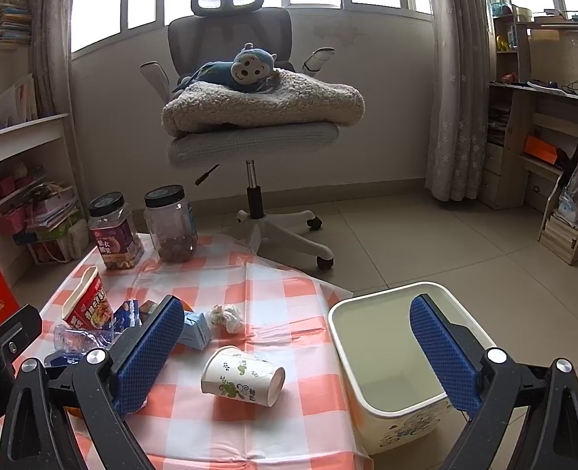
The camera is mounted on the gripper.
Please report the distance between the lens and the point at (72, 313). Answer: 0.339 m.
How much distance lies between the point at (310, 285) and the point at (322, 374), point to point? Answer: 0.195 m.
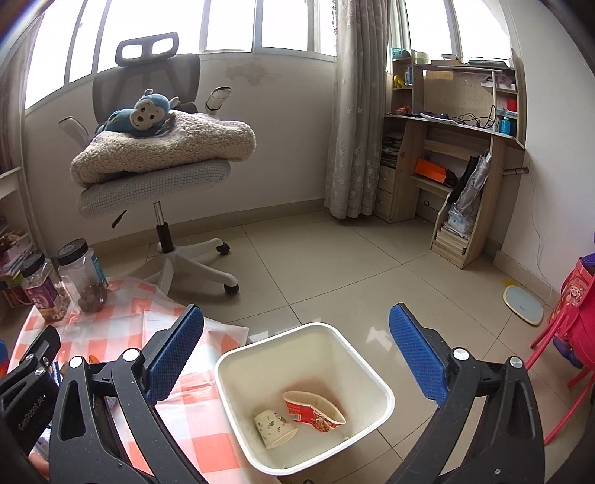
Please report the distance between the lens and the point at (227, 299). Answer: 0.824 m.
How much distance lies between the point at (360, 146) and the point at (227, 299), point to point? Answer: 1.056 m.
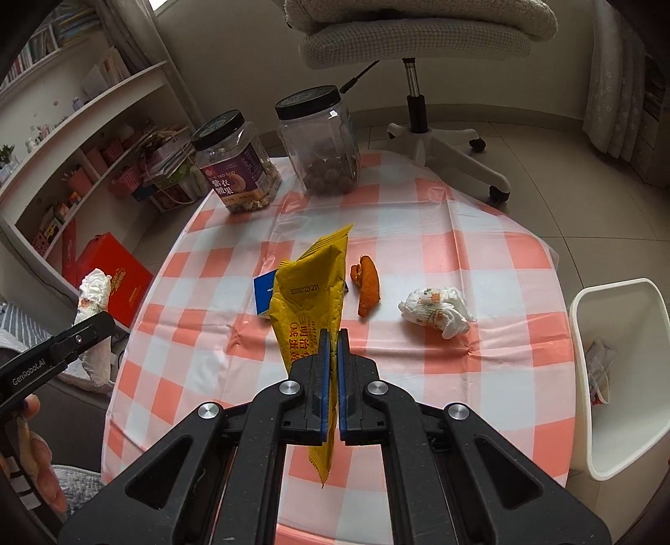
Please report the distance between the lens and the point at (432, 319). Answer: 0.214 m.
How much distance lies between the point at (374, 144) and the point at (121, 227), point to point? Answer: 1.368 m.
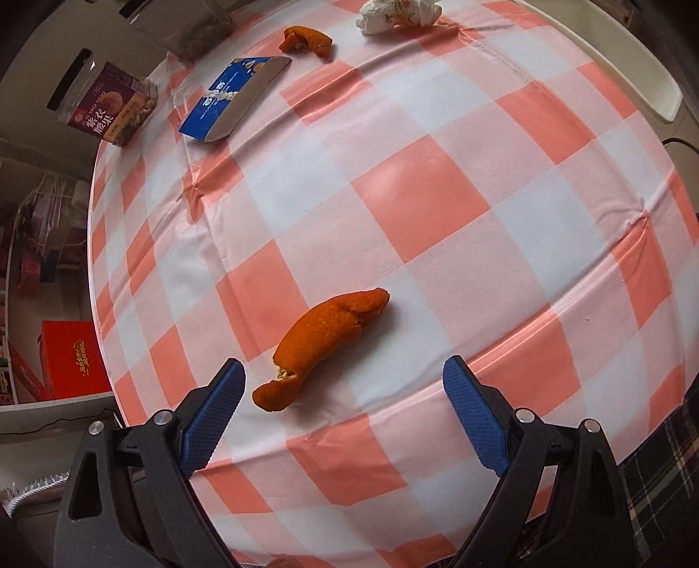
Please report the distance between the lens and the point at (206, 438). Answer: 0.071 m.
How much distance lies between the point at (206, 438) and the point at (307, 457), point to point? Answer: 0.087 m.
